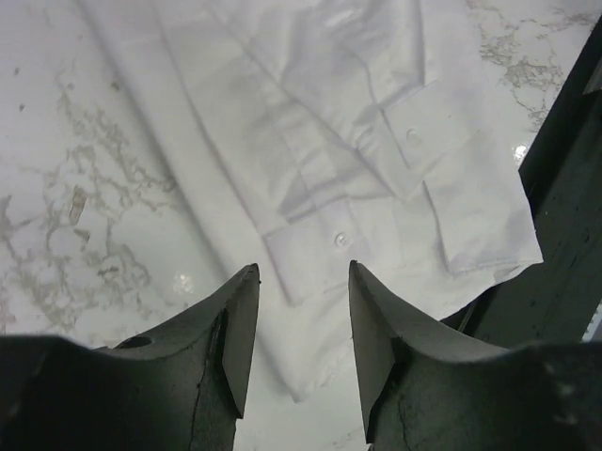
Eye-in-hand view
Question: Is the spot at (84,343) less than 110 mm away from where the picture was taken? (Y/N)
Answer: N

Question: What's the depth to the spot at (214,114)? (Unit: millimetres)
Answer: 265 mm from the camera.

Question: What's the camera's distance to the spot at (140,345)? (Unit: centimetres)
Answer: 7.0 cm or so.

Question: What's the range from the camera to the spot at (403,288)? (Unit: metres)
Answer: Roughly 0.316 m.

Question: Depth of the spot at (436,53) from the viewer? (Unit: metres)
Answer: Maybe 0.307 m.

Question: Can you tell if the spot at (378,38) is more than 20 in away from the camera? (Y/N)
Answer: N

